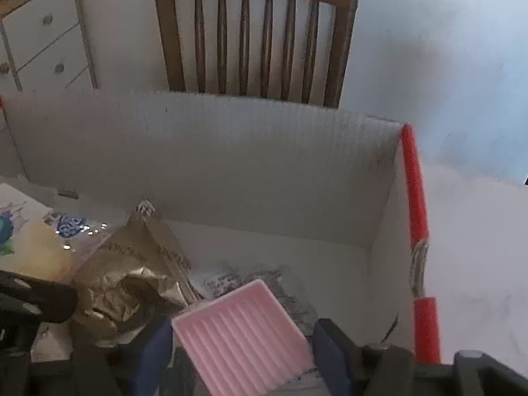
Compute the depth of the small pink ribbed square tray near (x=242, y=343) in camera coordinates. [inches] 6 in
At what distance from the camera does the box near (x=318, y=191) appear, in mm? 266 mm
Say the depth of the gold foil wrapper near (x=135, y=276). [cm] 23 cm
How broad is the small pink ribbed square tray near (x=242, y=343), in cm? 4 cm
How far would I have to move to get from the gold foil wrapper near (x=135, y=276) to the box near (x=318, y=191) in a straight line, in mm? 124 mm
